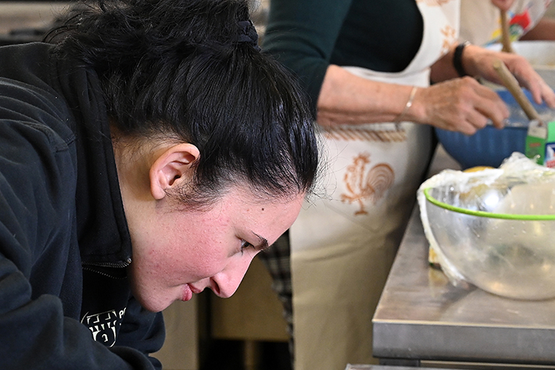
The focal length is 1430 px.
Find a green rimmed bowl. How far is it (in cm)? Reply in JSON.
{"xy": [529, 231], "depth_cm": 170.8}
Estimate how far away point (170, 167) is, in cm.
130.6
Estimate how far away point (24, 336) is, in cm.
114.7
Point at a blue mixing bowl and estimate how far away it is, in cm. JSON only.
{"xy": [516, 127], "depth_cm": 209.0}
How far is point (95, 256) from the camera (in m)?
1.356
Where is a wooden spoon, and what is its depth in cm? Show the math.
Location: (515, 90)
Edges: (495, 61), (539, 122)
Size in pixels = √((539 - 495)² + (122 - 61)²) = 75 px
Physical size ≈ 10.9 cm
Distance from the camera = focal length · physical size / size in pixels = 1430 · 10.9 / 75 = 207.8 cm
